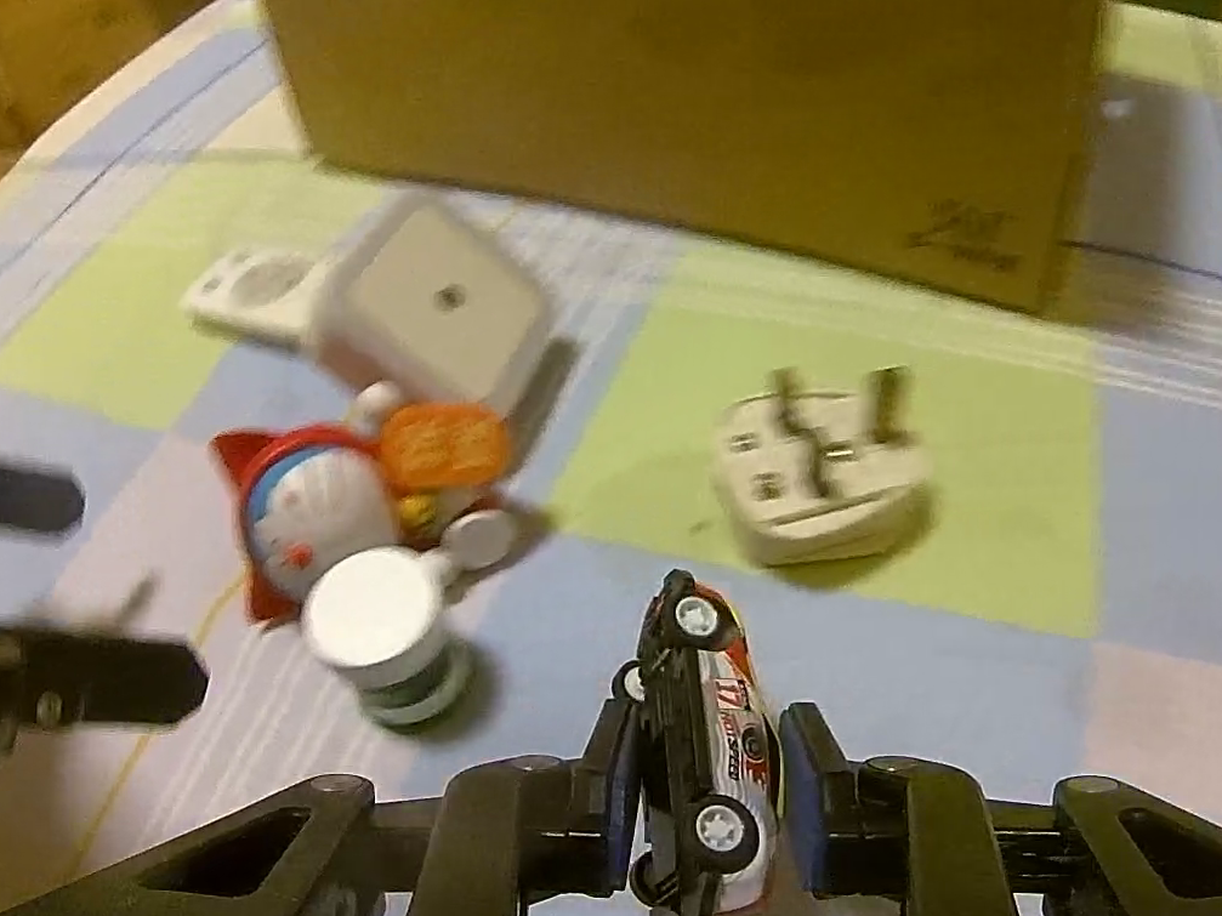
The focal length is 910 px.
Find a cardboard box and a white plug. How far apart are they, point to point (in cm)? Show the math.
Cardboard box: pixel (810, 26), depth ≈ 23.7 cm
White plug: pixel (817, 474), depth ≈ 21.7 cm
Gap in the image plane ≈ 13.3 cm
Depth gap = 23.7 - 21.7 = 2.0 cm
Total distance = √(gap in the image plane² + depth gap²) = √(13.3² + 2.0²) = 13.4 cm
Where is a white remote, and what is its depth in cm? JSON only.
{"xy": [257, 294], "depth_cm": 29.4}
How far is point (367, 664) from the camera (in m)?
0.177
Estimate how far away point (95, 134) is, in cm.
44.6
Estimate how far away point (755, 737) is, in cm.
13.0
